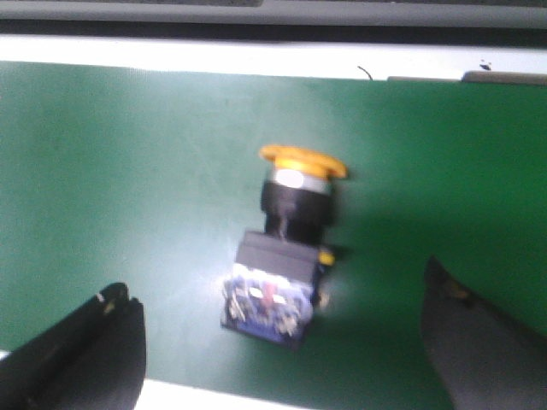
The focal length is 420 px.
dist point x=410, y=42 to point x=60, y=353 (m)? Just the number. 0.236
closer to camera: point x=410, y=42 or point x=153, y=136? point x=153, y=136
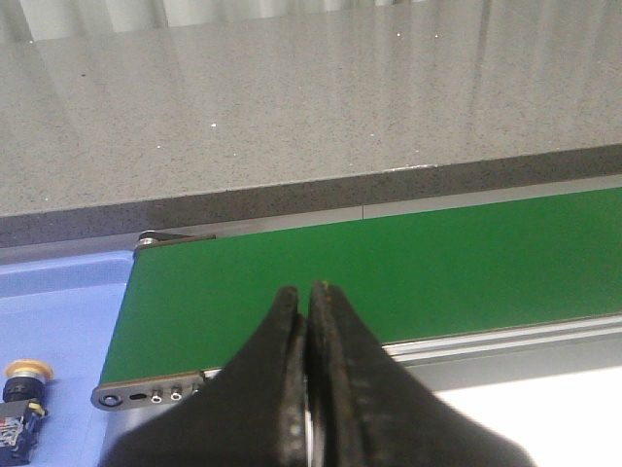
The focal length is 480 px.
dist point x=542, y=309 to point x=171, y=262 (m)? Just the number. 0.316
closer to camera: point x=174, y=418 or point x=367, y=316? point x=174, y=418
